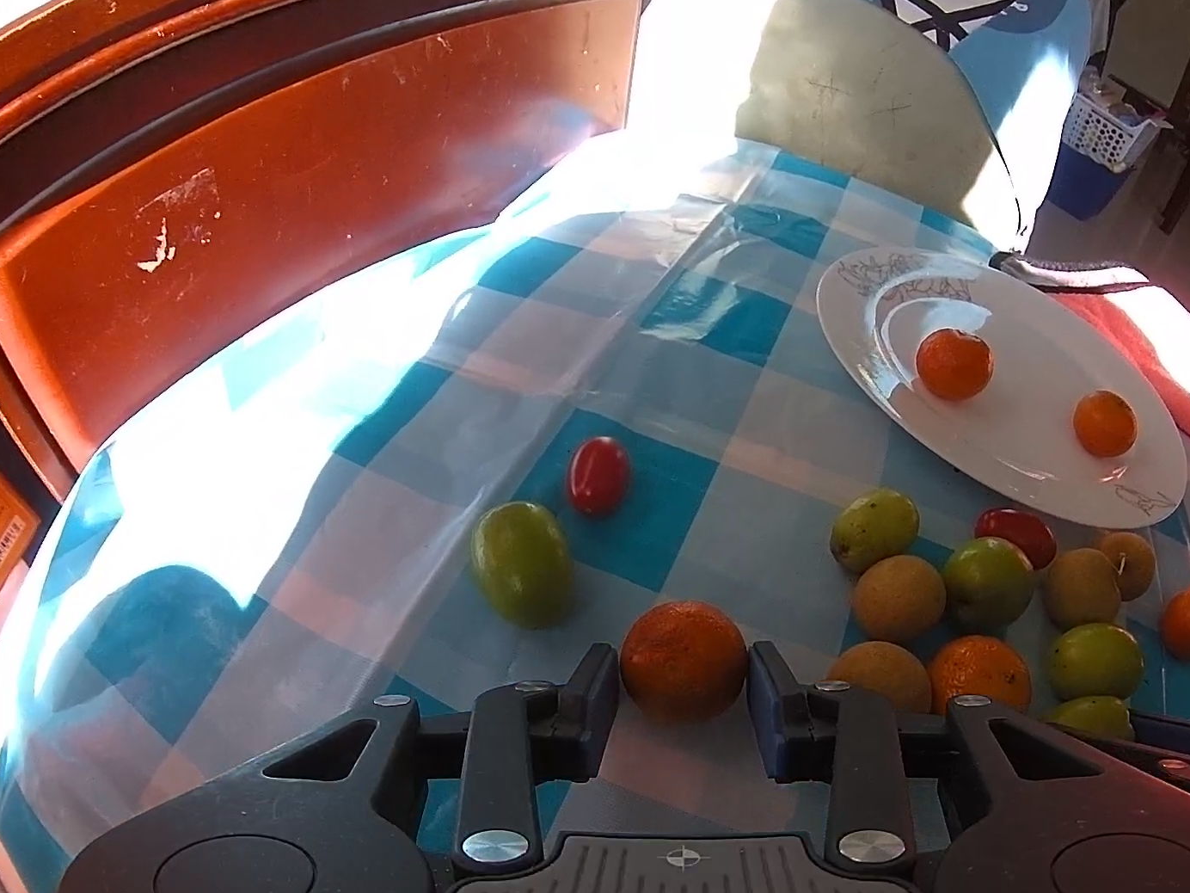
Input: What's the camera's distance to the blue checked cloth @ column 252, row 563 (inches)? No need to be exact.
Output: 7 in or so.
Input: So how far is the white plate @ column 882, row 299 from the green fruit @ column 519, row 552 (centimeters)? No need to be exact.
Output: Around 22 cm, point to point.
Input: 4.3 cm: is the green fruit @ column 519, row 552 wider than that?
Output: no
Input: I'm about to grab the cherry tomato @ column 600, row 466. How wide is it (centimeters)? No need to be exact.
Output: About 2 cm, judging by the image.
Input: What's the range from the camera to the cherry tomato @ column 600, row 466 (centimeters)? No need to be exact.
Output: 20 cm from the camera.
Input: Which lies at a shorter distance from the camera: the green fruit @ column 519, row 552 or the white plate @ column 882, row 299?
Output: The green fruit is nearer.
